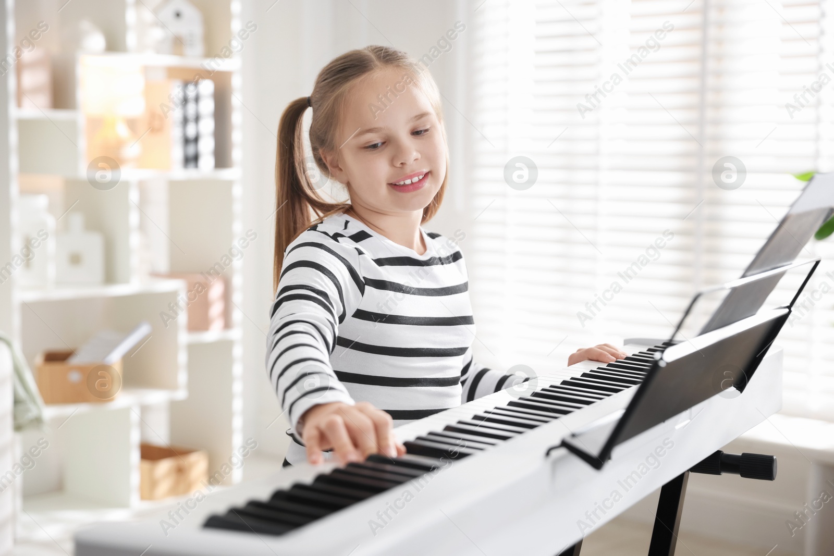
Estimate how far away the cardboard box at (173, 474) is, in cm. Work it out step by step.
Endpoints: (139, 469), (208, 469)
Physical span: about 22.7 cm
Span in the image = 208 - 139 = 69 px
Focal length: about 800 px
Distance = focal length * physical span / span in the image = 800 * 22.7 / 69 = 263.2 cm
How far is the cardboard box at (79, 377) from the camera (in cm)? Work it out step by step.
Endpoints: (35, 377), (121, 373)
Physical span: about 25.4 cm
Span in the image = sqrt((121 - 35)^2 + (377 - 373)^2) = 86 px
Distance = focal length * physical span / span in the image = 800 * 25.4 / 86 = 236.3 cm
